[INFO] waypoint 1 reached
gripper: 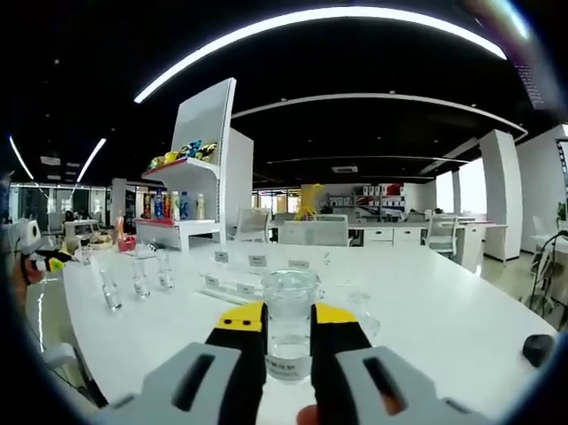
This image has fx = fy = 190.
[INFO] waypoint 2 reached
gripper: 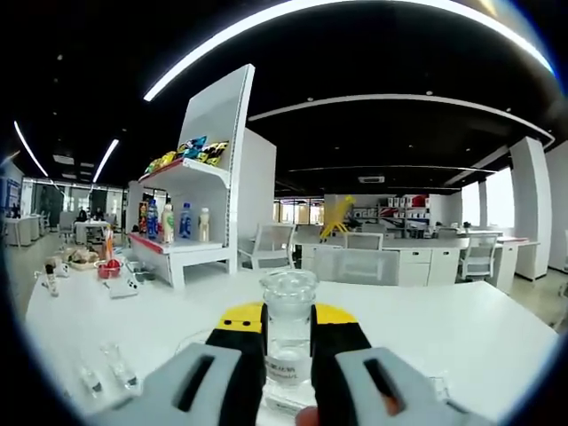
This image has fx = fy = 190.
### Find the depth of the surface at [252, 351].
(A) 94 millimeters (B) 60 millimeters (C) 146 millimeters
B

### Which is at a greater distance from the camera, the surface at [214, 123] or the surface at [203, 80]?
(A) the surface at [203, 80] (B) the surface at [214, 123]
A

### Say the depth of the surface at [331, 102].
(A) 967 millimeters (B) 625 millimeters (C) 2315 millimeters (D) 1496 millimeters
C

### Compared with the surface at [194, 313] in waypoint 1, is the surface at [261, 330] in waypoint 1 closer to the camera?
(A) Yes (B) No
A

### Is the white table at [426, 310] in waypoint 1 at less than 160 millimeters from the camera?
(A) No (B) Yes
A

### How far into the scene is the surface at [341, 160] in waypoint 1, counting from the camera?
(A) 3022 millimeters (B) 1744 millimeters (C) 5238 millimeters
C

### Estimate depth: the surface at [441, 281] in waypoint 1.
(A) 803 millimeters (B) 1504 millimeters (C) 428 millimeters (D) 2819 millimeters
C

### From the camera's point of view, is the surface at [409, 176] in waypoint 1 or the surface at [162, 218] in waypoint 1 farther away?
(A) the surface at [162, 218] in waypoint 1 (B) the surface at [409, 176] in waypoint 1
B

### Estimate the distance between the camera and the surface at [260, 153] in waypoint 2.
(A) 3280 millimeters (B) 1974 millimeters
A

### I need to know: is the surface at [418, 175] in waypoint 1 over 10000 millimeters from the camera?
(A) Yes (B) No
B

